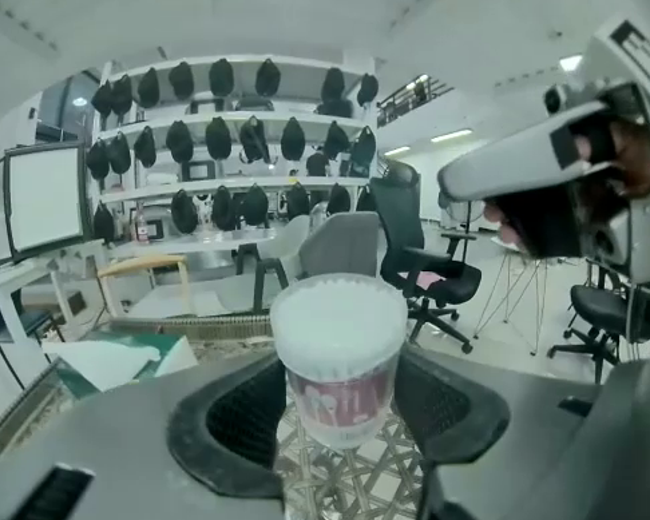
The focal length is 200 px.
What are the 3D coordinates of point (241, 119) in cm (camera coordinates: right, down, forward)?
(-52.1, -85.3, 104.2)

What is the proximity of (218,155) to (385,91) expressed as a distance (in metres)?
5.676

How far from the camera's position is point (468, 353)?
103.1 cm

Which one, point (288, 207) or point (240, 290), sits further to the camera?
point (288, 207)

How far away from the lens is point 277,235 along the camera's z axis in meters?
1.249

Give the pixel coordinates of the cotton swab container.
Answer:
(337,357)

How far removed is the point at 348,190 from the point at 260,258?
2.609 feet

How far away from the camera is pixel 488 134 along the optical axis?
327.0 cm

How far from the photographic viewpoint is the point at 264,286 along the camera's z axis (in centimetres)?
93.2

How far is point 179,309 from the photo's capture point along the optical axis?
1.323 meters

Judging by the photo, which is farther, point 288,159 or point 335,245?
point 288,159

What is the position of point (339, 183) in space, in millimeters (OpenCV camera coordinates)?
(93, -522, 1325)

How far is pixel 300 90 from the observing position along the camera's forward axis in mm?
1382

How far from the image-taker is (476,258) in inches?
101.10

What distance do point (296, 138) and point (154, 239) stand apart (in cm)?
122.1

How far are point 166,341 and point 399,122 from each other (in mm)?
5996

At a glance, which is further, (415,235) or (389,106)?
(389,106)

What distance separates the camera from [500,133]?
302.1 cm
